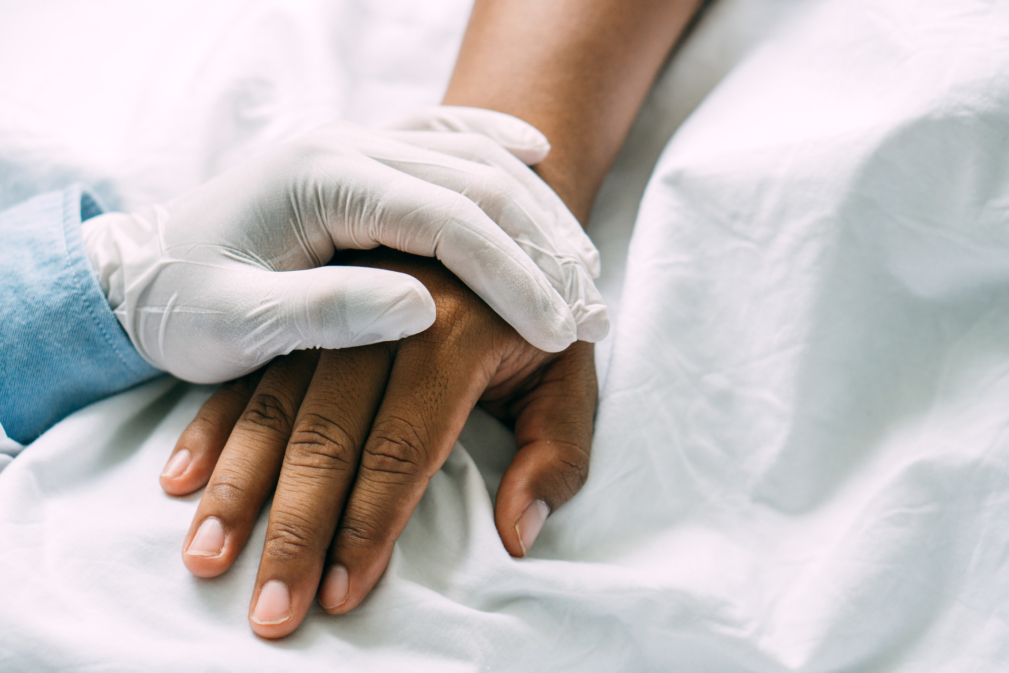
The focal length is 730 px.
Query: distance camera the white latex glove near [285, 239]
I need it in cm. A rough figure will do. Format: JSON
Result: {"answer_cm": 23}
